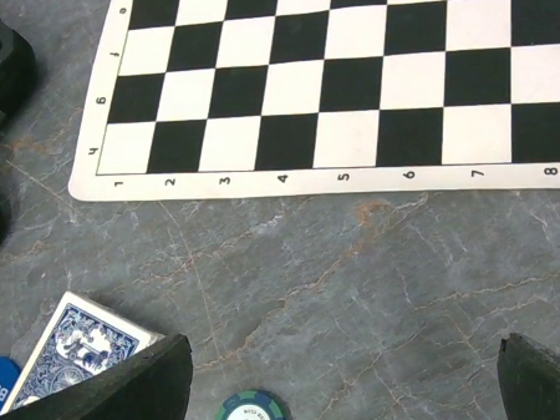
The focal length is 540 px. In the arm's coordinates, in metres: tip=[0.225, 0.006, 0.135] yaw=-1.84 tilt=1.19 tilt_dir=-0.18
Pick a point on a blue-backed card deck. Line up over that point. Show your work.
Blue-backed card deck: at (90, 338)
Going straight down, the gripper lands at: (405, 387)
Error right in the picture ≈ -0.171 m
Error up in the picture ≈ 0.030 m
Picture right, in the arm's axes = (cos(yaw), sin(yaw)) = (cos(-1.84), sin(-1.84)) = (-0.266, -0.964)
Picture up, in the arm's axes = (-sin(yaw), cos(yaw)) = (0.964, -0.266)
Move = error right × picture right + error up × picture up = -0.171 × (-0.266, -0.964) + 0.030 × (0.964, -0.266) = (0.074, 0.157) m
Target = tip + move = (0.225, 0.006) + (0.074, 0.157) = (0.299, 0.163) m
Length of the move = √(0.074² + 0.157²) = 0.174 m
Lined up before the move (within 0.02 m)? 0.174 ≥ 0.02, so no
